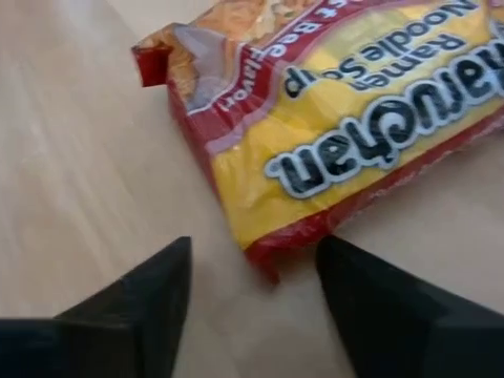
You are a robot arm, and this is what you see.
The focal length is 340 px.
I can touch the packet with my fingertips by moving 1.8 centimetres to the right, 4.9 centimetres up and 0.4 centimetres back.
